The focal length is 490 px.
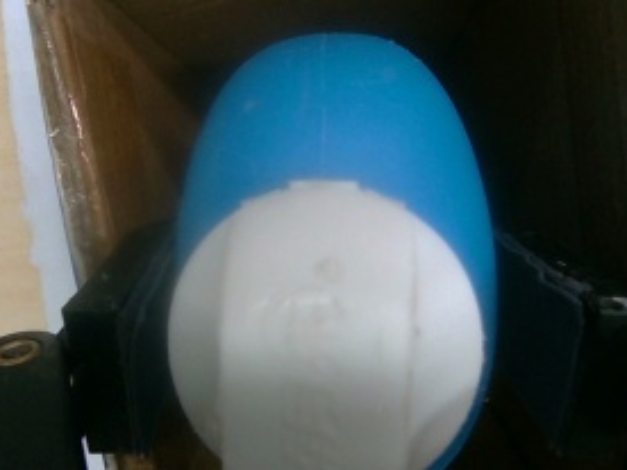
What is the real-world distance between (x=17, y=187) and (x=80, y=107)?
222mm

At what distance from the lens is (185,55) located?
135mm

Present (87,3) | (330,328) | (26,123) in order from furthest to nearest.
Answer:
1. (26,123)
2. (87,3)
3. (330,328)

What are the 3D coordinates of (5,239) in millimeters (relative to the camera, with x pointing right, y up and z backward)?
(-178, -3, -274)

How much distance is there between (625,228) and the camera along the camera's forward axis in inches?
3.17

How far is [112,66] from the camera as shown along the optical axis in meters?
0.10

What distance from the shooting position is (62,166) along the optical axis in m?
0.09

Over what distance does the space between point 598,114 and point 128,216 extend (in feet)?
0.29

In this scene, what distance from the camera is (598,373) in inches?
2.70

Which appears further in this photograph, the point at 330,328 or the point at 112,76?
the point at 112,76

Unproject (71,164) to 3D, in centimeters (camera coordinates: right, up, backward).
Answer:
(-4.4, 1.3, -8.7)

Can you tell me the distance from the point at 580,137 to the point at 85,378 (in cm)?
9.9

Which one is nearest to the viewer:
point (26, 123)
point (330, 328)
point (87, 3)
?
point (330, 328)

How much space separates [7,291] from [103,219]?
0.25 metres

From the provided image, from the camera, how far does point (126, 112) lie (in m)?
0.10

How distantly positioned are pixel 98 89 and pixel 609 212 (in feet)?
0.31

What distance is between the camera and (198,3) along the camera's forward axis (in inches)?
4.42

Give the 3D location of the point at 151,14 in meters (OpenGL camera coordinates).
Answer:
(-0.038, 0.051, -0.112)

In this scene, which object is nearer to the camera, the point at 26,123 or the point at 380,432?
the point at 380,432

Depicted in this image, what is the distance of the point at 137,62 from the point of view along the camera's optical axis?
0.370 feet

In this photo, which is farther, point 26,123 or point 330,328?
point 26,123

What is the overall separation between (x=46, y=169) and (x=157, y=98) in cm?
17.7

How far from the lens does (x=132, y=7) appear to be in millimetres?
107
